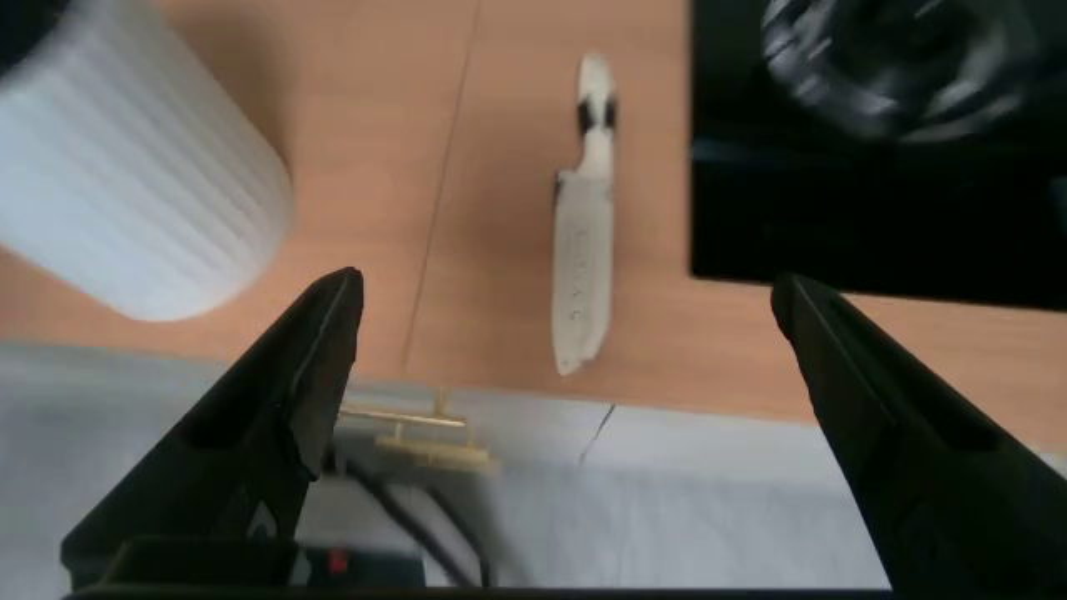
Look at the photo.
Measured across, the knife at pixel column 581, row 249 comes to 4 cm.
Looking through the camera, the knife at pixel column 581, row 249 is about 39 cm away.
